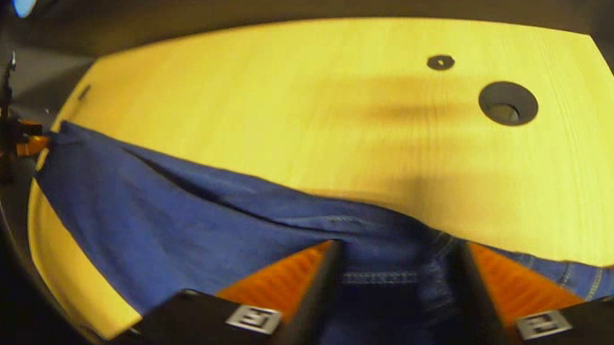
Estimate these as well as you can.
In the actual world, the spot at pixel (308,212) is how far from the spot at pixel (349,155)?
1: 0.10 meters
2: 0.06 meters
2
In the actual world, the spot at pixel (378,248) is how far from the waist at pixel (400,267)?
0.02 meters.
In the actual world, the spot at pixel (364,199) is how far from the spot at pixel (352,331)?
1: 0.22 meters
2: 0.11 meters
2
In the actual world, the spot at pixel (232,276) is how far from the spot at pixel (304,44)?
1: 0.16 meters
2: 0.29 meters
2
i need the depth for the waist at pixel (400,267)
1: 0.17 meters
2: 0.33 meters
1
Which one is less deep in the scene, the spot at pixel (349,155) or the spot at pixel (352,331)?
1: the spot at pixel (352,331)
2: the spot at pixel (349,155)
1
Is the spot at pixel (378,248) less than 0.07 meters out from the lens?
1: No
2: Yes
1
